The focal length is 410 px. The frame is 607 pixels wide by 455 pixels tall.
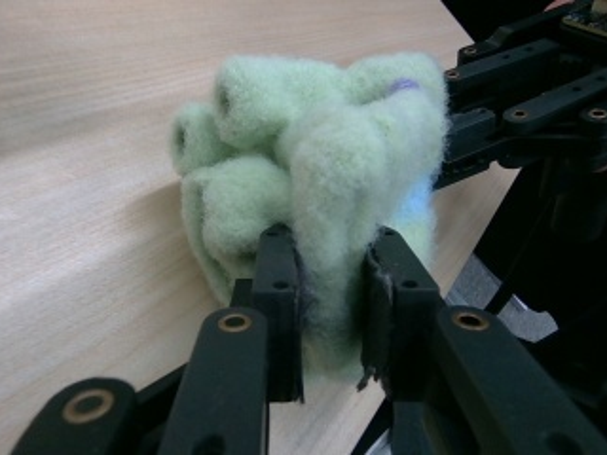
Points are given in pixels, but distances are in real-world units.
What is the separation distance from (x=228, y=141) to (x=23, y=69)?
7.9 cm

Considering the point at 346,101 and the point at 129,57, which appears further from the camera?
the point at 129,57

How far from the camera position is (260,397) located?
0.053 meters

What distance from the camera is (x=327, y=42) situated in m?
0.250

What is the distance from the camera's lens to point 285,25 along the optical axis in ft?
0.757

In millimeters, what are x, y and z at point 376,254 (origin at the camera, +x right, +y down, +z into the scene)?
(15, 6, 88)

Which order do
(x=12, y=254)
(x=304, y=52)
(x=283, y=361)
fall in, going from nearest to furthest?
1. (x=283, y=361)
2. (x=12, y=254)
3. (x=304, y=52)

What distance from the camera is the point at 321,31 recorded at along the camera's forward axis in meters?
0.253

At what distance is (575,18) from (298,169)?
17.2 cm

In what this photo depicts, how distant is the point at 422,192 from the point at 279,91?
55 millimetres

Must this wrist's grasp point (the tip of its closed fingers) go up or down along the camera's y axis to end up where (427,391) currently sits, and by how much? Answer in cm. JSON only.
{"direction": "down", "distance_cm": 2.2}

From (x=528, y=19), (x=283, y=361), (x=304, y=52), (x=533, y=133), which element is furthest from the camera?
(x=304, y=52)

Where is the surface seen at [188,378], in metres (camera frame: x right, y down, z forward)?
(-0.016, 0.021, 0.055)

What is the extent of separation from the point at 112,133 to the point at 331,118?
0.269 feet

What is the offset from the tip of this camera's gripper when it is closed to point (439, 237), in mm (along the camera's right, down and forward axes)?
(65, -2, 108)

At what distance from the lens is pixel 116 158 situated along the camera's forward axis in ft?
0.430

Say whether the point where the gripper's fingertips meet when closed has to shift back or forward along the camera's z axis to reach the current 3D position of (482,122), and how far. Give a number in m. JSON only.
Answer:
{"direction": "forward", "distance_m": 0.036}

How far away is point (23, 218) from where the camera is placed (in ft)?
0.350

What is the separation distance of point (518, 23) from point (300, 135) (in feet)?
0.529

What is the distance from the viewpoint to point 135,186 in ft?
0.428

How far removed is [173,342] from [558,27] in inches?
8.43

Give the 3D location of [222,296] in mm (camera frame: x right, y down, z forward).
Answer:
(-24, 20, 120)

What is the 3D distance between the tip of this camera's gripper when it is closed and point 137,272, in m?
0.056

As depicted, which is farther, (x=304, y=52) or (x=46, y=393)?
(x=304, y=52)

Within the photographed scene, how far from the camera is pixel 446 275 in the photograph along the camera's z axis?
0.210m

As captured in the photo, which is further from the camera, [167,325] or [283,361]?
[167,325]

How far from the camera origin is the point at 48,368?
95mm
